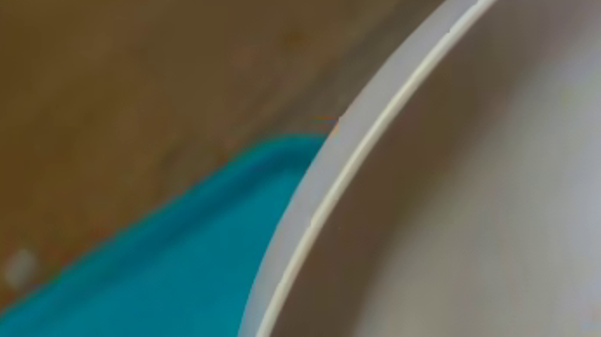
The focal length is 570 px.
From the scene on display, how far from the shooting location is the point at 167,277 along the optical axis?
0.31 m

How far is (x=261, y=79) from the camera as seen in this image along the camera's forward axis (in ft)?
1.09

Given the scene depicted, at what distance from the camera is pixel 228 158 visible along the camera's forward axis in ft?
1.06

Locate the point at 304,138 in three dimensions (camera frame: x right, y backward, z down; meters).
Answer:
(0.001, -0.308, -0.016)

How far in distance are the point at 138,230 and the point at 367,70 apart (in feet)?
0.52

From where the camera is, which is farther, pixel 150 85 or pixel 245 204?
pixel 150 85

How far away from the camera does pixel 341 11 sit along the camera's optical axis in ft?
1.07

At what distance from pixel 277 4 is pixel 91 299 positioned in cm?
20.9

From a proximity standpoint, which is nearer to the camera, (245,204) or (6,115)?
(245,204)

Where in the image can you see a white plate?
(506,207)

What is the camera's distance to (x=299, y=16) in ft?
1.10

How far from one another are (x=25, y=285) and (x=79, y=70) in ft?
0.50

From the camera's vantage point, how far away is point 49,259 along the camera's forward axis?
0.35m

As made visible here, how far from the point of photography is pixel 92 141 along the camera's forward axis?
36.3 centimetres

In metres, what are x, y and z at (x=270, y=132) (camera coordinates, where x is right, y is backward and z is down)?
(-0.018, -0.319, -0.020)

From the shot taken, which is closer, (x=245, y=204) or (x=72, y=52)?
(x=245, y=204)

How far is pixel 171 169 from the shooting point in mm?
335

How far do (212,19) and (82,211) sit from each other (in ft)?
0.48
